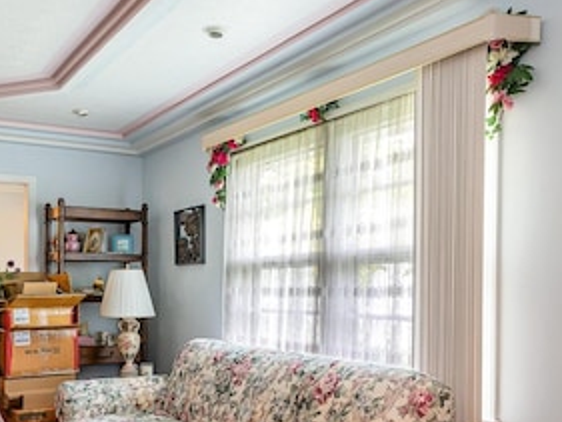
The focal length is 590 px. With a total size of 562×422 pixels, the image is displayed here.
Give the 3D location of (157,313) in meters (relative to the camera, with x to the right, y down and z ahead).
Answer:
(-1.00, 0.82, 4.58)

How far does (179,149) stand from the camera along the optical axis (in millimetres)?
4533

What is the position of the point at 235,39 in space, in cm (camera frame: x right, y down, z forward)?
(-25, -84, 307)

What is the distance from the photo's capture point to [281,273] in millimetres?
3374

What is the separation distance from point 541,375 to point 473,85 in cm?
108

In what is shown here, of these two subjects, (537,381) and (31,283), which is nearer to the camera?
(537,381)

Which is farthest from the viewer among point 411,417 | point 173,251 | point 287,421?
point 173,251

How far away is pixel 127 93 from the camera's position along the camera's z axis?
379 cm

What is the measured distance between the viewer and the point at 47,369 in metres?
3.54

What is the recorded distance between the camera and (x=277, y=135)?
3.48 meters

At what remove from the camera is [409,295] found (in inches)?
106

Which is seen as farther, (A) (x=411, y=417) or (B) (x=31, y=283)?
(B) (x=31, y=283)

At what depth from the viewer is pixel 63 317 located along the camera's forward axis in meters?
3.66

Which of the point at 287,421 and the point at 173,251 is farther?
the point at 173,251

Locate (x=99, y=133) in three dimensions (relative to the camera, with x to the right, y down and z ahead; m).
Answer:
(-1.49, -0.63, 4.70)

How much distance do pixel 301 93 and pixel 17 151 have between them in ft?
7.90

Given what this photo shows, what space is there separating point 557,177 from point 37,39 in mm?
2451

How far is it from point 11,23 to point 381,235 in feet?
6.69

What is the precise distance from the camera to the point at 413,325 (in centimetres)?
259

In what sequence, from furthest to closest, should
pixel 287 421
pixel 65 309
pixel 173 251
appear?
pixel 173 251 → pixel 65 309 → pixel 287 421

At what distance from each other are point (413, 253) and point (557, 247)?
58cm

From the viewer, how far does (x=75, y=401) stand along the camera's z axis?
10.3 ft

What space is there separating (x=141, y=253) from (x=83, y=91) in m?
1.47
